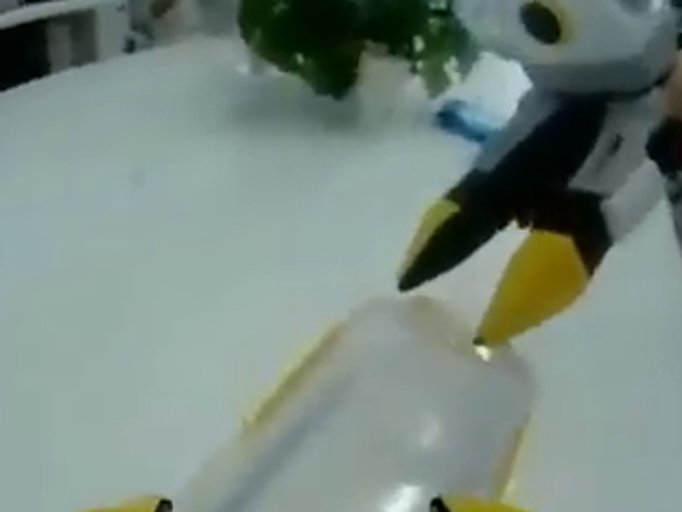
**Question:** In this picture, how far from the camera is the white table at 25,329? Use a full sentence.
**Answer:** The white table at 25,329 sits 11.1 in from the camera.

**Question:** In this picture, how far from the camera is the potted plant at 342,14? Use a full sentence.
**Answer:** The potted plant at 342,14 sits 22.2 in from the camera.

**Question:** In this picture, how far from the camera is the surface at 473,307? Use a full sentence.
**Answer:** The surface at 473,307 sits 15.0 in from the camera.

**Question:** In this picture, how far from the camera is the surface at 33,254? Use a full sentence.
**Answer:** The surface at 33,254 sits 13.7 in from the camera.

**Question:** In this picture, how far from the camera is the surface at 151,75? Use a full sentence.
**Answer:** The surface at 151,75 sits 32.4 in from the camera.

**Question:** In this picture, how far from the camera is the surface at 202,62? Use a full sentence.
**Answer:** The surface at 202,62 sits 36.8 in from the camera.

